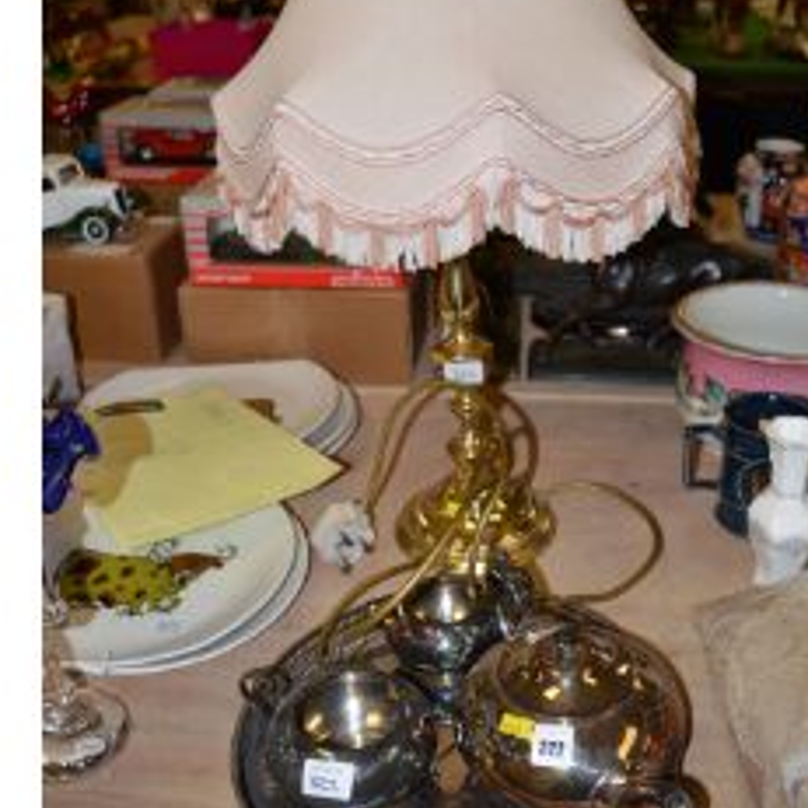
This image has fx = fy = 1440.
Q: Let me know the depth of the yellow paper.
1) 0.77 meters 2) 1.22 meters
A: 2) 1.22 meters
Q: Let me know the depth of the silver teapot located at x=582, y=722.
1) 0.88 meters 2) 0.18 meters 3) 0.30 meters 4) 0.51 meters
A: 1) 0.88 meters
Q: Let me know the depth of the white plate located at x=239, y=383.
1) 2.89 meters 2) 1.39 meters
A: 2) 1.39 meters
